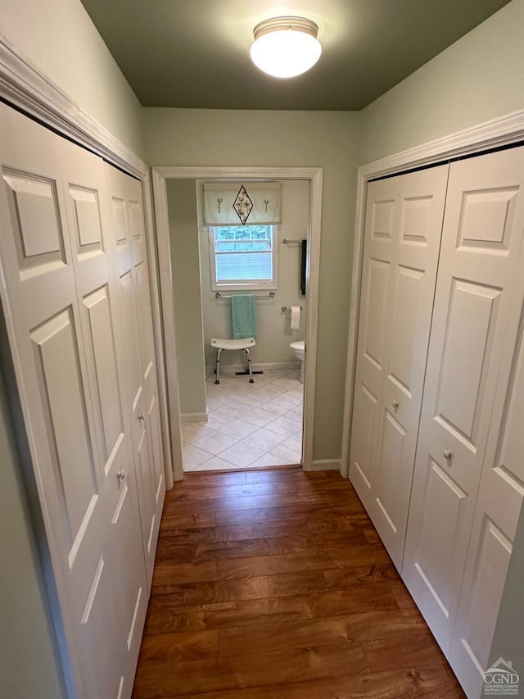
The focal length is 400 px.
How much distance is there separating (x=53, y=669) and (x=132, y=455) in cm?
85

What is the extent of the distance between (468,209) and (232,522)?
2.06 m

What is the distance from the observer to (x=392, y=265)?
2020mm

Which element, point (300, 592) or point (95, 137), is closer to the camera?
point (95, 137)

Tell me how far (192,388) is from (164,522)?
138 cm

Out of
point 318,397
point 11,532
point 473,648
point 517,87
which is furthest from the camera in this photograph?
point 318,397

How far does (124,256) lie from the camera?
1.64m

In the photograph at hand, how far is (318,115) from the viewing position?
7.43ft

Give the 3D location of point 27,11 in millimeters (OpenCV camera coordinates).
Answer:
(-490, -705, 828)

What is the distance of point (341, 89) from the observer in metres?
1.93

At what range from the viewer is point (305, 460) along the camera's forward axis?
2.90m

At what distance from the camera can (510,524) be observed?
1239 mm

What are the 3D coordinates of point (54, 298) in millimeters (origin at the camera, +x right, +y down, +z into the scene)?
(-474, -116, 904)

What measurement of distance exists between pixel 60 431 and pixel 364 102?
2.21 m

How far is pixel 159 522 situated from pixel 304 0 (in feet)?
8.10

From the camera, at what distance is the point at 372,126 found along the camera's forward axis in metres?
2.16

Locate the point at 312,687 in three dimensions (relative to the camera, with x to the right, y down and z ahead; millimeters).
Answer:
(199, 1331, 1562)

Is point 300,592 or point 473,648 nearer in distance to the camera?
point 473,648

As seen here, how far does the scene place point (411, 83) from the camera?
175cm

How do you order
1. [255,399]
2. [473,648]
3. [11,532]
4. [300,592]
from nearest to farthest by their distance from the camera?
[11,532] → [473,648] → [300,592] → [255,399]

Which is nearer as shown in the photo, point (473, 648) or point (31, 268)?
point (31, 268)

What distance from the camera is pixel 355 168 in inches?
93.4

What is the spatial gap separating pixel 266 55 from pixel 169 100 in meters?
0.88
